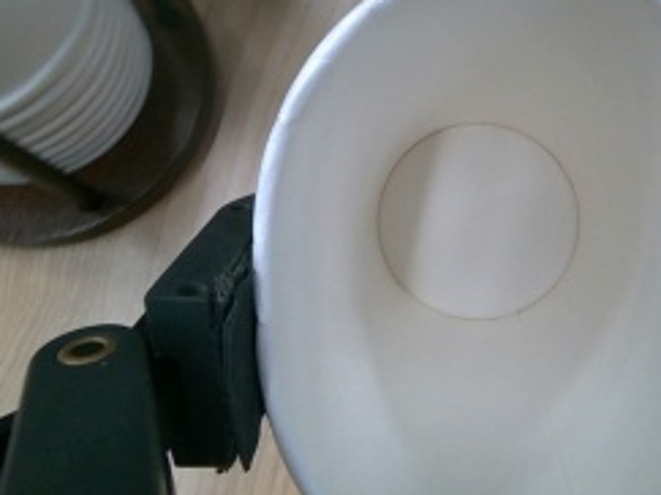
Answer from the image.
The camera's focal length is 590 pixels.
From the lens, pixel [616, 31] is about 76 millimetres away.
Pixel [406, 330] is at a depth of 117 millimetres.
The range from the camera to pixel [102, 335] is 73 millimetres.
